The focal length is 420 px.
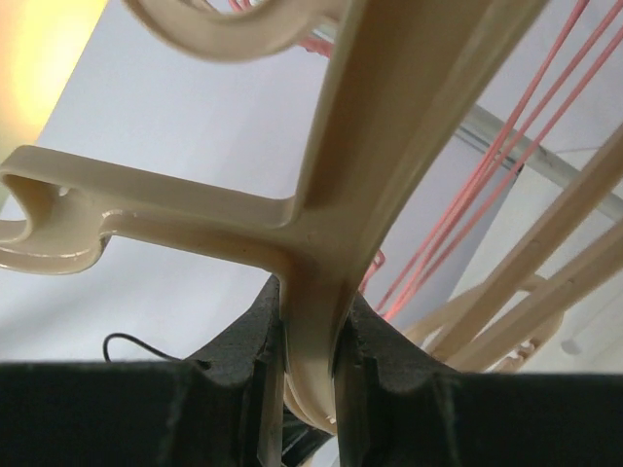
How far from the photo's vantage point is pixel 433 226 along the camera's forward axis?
1.00 meters

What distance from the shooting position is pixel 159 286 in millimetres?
952

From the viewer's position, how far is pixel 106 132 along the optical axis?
0.90 meters

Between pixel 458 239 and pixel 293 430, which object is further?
pixel 458 239

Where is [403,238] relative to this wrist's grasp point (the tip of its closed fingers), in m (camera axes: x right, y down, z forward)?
(0.219, -0.004, 0.847)

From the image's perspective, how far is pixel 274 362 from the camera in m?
0.07

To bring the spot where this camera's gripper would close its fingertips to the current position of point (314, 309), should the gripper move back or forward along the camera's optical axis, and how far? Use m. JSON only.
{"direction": "back", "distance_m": 0.048}

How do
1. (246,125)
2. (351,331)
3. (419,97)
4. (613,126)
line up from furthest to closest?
(246,125) > (613,126) > (351,331) > (419,97)

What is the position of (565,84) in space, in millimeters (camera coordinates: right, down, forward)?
(378, -223, 614)

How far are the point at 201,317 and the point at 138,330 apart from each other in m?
0.14

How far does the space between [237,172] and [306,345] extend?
85.7 centimetres

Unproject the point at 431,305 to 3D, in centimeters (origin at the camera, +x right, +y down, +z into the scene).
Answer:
(29.3, 17.7, 101.5)

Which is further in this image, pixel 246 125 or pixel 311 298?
pixel 246 125

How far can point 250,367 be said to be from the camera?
71mm

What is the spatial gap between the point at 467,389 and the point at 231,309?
0.98 metres

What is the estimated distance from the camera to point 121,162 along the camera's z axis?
0.91 metres

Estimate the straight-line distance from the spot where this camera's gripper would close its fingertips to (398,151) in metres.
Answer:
0.08

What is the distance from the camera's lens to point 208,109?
2.991 feet

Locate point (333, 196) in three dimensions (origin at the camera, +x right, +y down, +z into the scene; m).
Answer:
(0.004, -0.007, 0.081)

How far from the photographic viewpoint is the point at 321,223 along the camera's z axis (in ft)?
0.28

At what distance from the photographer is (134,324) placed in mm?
958

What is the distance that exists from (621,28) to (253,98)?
662mm

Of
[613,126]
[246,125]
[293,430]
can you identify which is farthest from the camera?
[246,125]

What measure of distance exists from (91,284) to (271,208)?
984mm

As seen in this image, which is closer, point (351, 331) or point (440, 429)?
point (440, 429)

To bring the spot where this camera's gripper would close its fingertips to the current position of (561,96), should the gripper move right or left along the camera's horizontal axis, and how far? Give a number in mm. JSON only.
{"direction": "right", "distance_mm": 392}

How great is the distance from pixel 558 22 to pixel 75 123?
891 millimetres
